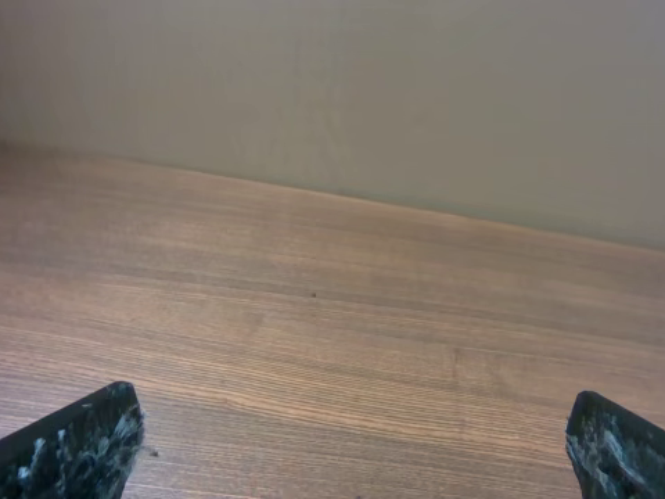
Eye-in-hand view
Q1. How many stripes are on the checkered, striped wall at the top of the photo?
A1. The wall at the top is plain, with no checks or stripes on it.

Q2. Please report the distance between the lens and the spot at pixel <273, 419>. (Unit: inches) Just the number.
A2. 11.7

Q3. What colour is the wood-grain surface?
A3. The wood-grain surface is brown.

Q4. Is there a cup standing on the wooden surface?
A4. No, there is no cup on the wooden surface.

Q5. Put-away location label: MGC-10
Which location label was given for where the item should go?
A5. The location label given is MGC-10.

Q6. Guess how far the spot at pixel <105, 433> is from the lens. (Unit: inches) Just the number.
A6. 3.4

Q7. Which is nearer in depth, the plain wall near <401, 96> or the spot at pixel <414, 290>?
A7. spot at pixel <414, 290>

